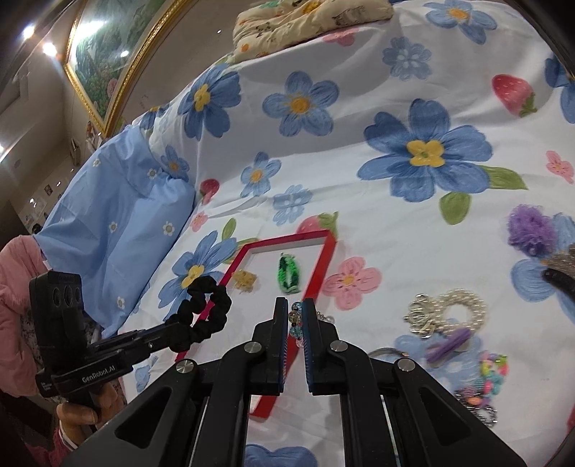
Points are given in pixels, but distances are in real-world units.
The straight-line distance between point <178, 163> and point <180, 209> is 18 cm.
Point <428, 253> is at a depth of 24 cm.
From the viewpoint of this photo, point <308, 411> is 19 cm away.
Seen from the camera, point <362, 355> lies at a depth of 7 cm.
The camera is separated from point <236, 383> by 6 cm.
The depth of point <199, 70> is 62 cm.
